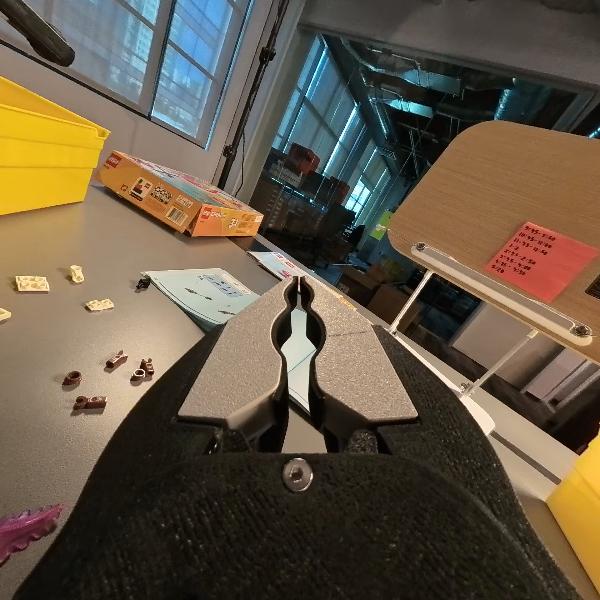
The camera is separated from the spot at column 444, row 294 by 164.3 in.
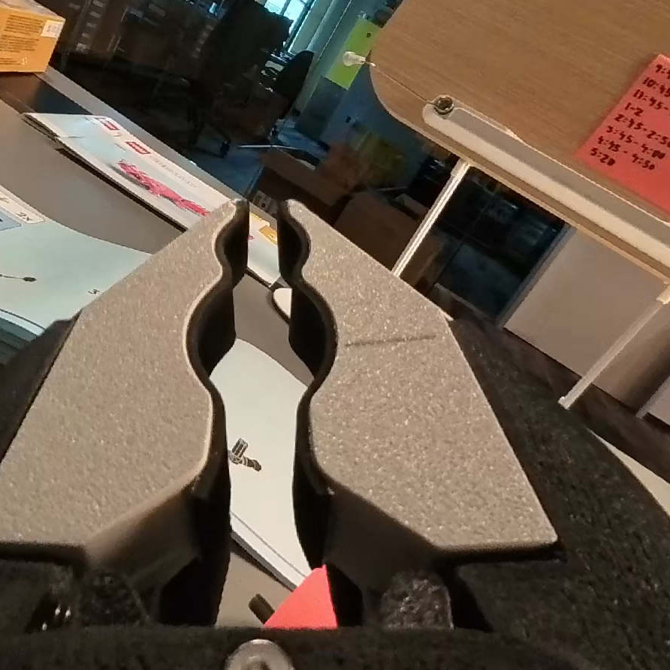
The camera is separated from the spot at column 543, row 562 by 2.7 in.
